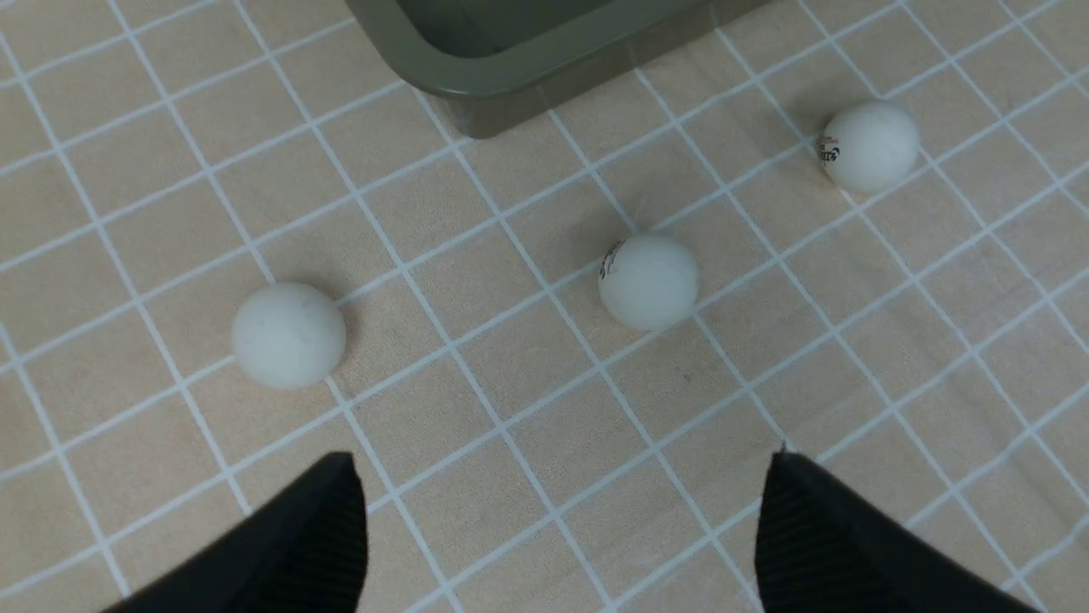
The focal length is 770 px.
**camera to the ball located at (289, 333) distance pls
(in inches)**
10.6 inches, roughly.

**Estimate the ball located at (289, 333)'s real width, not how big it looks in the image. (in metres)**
Around 0.039 metres across.

